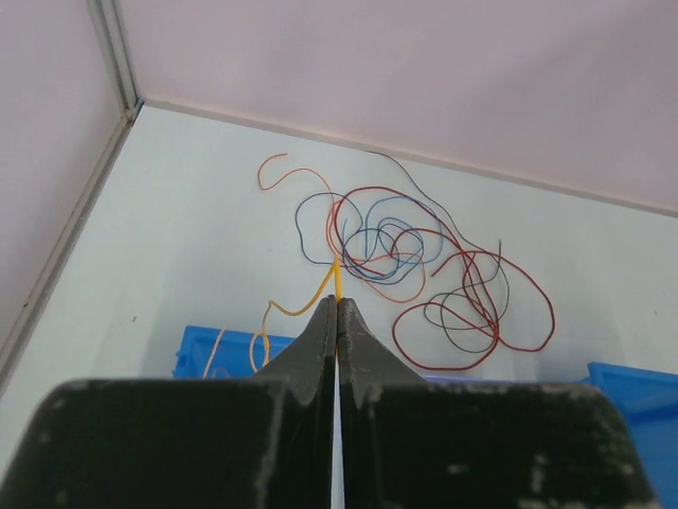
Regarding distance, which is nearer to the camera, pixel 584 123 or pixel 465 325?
pixel 465 325

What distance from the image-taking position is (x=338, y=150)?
2.436ft

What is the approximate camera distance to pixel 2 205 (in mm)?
460

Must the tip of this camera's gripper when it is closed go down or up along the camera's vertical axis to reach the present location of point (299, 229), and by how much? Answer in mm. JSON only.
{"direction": "up", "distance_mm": 61}

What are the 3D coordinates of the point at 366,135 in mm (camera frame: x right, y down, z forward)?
(43, -225, 759)

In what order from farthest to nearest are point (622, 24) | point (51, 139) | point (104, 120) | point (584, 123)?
point (584, 123) → point (104, 120) → point (622, 24) → point (51, 139)

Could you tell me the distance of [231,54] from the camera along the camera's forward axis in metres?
0.64

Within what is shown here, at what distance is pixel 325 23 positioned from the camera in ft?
1.94

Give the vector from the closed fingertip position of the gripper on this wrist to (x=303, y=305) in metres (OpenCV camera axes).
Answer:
(-0.053, 0.049, 0.429)

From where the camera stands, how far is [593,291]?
0.71 meters

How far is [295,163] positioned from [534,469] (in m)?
0.70

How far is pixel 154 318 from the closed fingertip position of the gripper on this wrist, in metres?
0.45

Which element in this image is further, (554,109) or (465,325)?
(554,109)

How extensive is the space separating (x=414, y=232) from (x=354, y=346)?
604 mm

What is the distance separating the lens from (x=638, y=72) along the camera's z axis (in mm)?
625

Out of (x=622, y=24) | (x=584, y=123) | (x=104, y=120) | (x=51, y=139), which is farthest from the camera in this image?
(x=584, y=123)

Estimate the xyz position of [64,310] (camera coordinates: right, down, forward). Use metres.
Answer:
(-0.343, 0.064, 0.504)

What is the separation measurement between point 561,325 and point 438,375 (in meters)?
0.24

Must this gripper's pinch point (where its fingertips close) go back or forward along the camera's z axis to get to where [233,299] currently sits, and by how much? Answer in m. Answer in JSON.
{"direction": "forward", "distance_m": 0.410}

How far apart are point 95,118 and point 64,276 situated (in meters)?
0.26

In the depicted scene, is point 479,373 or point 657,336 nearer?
point 479,373

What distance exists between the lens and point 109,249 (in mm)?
555

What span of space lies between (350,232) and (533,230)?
1.141 ft

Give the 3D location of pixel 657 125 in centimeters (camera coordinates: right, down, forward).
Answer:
(54.2, -22.7, 70.6)

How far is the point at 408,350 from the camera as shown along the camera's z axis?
0.58 meters

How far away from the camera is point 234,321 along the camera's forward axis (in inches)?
21.46

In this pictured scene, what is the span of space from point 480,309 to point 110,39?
27.05 inches
